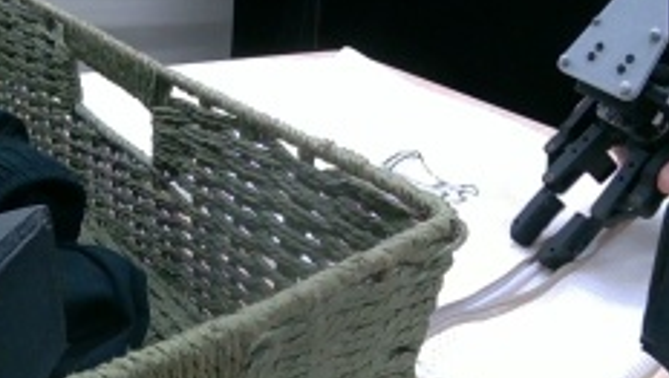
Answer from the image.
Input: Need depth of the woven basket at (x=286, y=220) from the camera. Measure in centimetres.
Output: 22.9cm
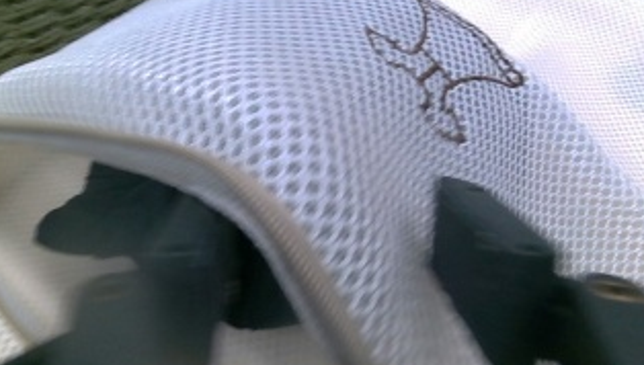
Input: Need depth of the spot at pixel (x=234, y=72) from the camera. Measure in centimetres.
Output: 11.4cm
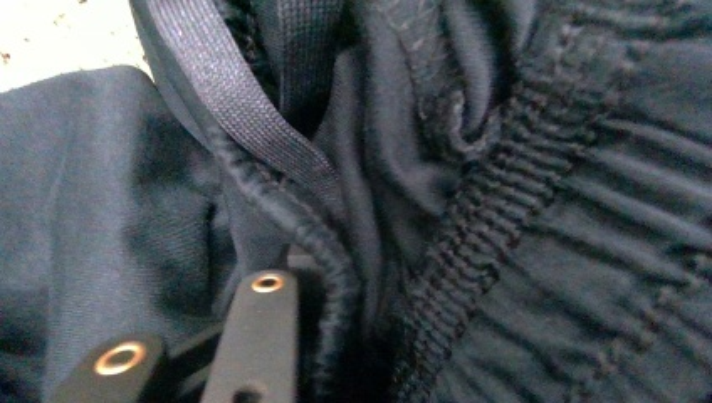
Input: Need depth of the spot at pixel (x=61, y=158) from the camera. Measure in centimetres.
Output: 9.8cm
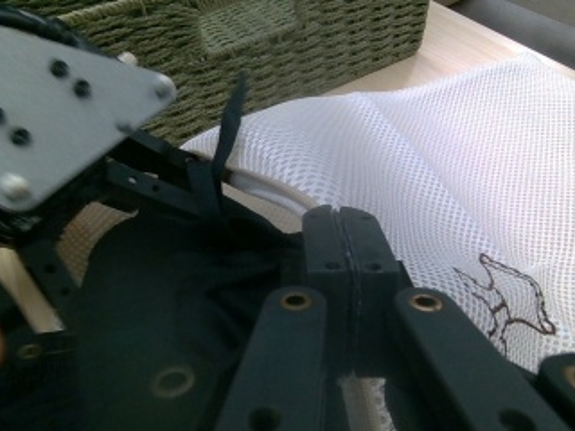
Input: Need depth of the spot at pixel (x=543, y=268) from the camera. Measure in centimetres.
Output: 23.3cm
